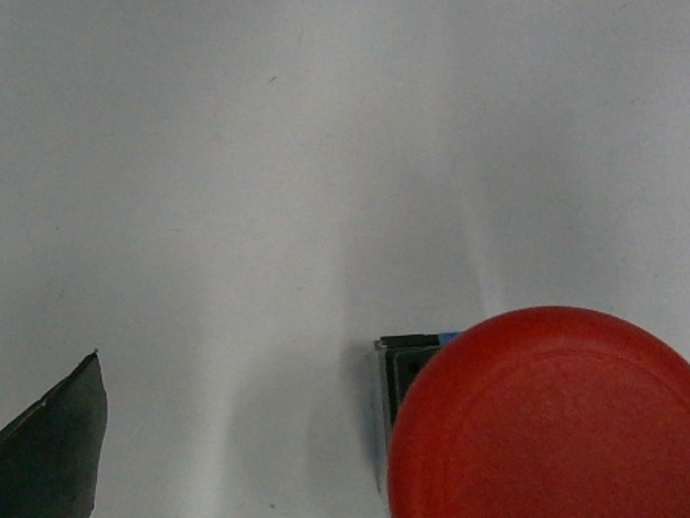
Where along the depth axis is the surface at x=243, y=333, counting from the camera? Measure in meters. 0.138
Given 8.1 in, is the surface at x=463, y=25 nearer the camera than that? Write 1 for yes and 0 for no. 1
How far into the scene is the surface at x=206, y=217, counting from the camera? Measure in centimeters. 14.2
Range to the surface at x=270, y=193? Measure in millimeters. 144
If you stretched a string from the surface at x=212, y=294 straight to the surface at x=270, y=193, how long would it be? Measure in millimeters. 26
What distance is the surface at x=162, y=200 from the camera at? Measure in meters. 0.142
